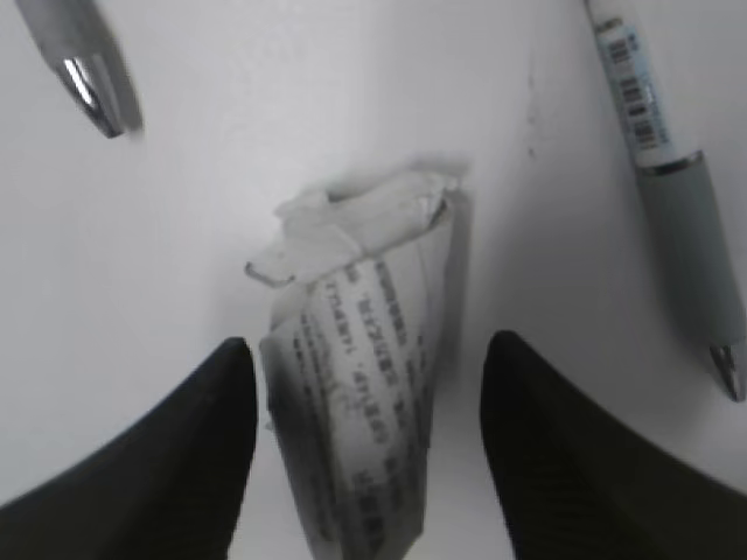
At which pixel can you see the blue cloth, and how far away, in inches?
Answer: Not in this picture
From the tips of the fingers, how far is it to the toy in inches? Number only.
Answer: No toy in this image
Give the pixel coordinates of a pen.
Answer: (660, 175)
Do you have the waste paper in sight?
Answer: Yes
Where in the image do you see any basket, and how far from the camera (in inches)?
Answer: Can't see any basket
